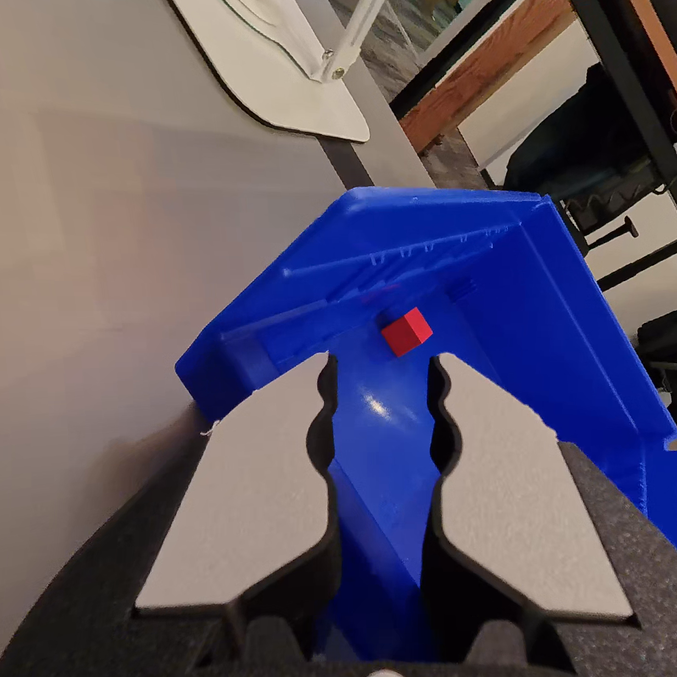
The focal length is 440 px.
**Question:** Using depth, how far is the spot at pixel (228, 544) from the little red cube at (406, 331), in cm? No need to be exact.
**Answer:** 21

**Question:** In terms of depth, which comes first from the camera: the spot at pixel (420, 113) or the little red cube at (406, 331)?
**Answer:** little red cube at (406, 331)

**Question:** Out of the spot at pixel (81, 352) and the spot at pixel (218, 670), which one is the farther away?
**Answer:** spot at pixel (81, 352)

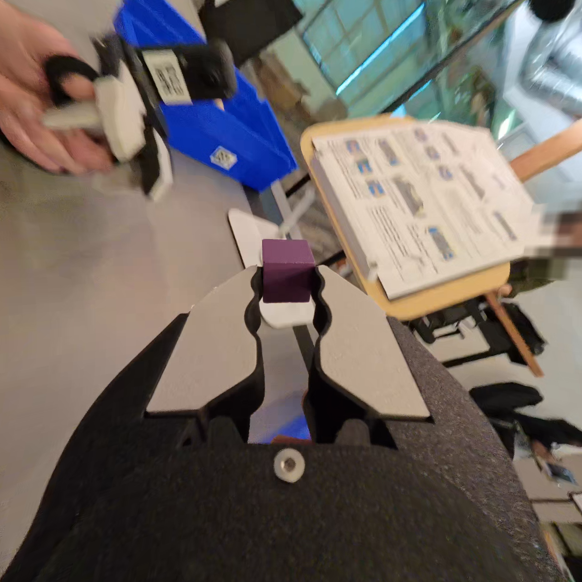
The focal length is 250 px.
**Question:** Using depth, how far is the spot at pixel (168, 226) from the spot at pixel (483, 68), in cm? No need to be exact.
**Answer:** 483

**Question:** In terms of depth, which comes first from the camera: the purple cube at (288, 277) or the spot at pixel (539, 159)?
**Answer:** purple cube at (288, 277)

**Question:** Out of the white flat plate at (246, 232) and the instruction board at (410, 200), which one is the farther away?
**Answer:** white flat plate

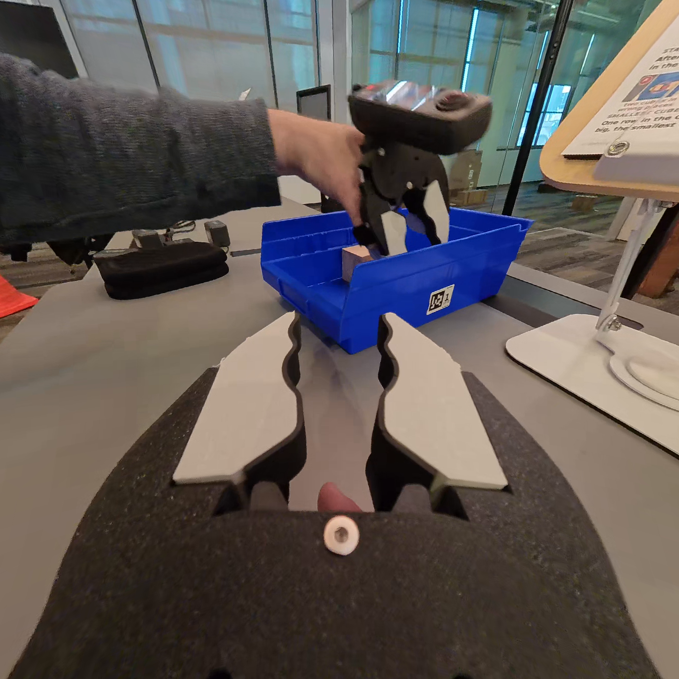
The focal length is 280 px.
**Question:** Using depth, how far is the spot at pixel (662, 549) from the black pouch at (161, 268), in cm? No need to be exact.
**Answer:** 57

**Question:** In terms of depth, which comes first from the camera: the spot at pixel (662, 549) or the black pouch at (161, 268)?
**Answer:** spot at pixel (662, 549)

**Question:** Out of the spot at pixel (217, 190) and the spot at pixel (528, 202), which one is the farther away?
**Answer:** spot at pixel (528, 202)

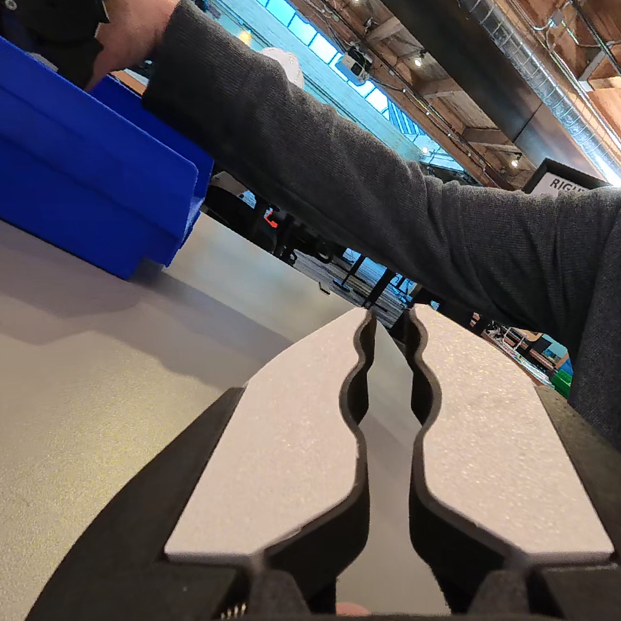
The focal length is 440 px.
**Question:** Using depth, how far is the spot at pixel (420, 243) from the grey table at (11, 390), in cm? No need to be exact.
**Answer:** 34

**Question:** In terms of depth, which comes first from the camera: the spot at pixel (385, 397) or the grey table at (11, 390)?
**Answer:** grey table at (11, 390)

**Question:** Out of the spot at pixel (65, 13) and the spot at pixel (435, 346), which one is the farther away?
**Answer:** spot at pixel (65, 13)

